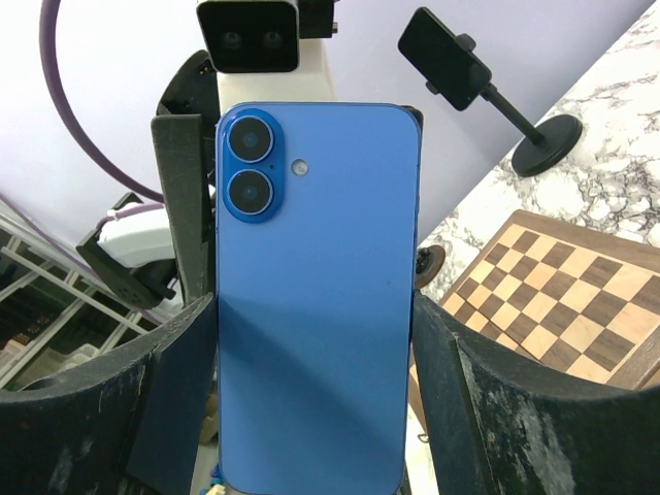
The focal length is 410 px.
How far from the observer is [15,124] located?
2.401 ft

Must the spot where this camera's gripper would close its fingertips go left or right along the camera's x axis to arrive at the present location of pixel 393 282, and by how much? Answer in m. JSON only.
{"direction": "right", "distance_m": 0.026}

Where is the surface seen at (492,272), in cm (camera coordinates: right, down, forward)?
(20.6, 3.0, 52.1)

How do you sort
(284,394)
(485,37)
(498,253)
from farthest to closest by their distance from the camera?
1. (485,37)
2. (498,253)
3. (284,394)

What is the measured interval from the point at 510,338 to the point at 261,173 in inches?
15.40

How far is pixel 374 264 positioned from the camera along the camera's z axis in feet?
0.436

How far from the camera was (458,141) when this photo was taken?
76.4cm

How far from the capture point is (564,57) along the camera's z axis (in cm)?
70.8

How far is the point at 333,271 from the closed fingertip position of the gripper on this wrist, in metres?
0.020

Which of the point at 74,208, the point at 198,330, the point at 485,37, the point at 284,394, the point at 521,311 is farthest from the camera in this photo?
the point at 74,208

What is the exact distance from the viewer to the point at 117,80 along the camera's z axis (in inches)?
27.73

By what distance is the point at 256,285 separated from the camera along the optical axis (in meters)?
0.136

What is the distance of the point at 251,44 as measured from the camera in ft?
0.600

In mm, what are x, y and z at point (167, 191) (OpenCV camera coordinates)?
(-73, -26, 178)

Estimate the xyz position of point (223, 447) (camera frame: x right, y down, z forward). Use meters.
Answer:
(-0.039, 0.071, 0.145)

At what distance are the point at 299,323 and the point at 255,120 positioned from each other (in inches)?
2.65

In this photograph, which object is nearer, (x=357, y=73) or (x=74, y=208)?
(x=357, y=73)

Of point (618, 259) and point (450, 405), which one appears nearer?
point (450, 405)

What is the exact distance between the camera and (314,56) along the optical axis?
7.76 inches

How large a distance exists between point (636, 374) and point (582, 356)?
4.8cm

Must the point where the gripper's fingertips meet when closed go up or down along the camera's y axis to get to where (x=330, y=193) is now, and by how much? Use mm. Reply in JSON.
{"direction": "up", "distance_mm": 37}

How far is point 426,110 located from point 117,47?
21.71 inches

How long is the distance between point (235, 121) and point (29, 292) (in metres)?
3.161

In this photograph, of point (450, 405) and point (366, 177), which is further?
point (366, 177)

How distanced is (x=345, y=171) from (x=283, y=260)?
0.035 meters

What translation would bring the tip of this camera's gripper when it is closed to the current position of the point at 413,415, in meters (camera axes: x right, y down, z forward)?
(0.108, 0.191, 0.365)

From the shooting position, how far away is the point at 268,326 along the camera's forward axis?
0.138 metres
